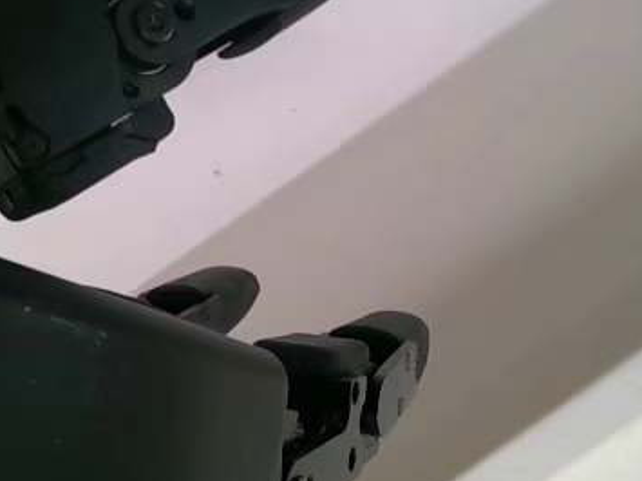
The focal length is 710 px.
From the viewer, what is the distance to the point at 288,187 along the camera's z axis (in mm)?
584

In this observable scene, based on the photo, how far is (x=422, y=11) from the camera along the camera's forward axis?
0.496 m

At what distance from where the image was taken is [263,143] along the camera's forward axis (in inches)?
20.30

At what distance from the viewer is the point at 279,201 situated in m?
0.589

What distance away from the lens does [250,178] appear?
0.547 metres
